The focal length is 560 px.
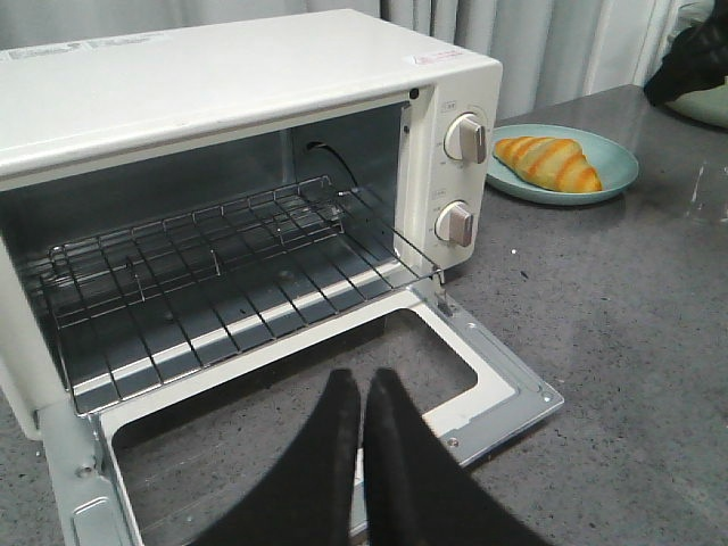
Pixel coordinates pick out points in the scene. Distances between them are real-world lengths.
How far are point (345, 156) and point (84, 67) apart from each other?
20.4 cm

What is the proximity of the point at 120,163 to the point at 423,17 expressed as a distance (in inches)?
19.47

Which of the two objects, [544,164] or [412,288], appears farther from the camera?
[544,164]

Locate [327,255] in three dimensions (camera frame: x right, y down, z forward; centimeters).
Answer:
(-3.3, 0.4, 48.8)

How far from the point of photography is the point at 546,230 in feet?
1.910

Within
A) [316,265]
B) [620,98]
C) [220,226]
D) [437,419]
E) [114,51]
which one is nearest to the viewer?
[437,419]

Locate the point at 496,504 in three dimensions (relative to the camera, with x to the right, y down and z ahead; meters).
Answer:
(0.016, 0.031, 0.070)

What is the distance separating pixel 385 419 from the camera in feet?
0.295

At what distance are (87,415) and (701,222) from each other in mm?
589

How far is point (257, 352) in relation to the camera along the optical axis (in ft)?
1.286

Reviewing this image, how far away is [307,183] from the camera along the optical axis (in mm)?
543

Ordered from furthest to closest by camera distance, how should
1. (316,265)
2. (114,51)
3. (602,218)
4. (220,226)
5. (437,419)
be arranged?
1. (602,218)
2. (220,226)
3. (316,265)
4. (114,51)
5. (437,419)

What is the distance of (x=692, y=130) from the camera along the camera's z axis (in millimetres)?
782

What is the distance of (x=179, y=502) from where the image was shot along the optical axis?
337 millimetres

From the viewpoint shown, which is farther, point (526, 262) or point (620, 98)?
point (620, 98)

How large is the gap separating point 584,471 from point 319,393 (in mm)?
181

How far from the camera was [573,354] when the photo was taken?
436 millimetres

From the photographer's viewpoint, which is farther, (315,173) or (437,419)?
(315,173)

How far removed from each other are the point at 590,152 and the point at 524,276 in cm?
28.5

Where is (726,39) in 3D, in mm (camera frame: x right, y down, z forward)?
(261, -152, 408)

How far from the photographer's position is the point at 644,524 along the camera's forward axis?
324 millimetres

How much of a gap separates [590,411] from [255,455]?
9.05 inches

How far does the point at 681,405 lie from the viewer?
0.395 m
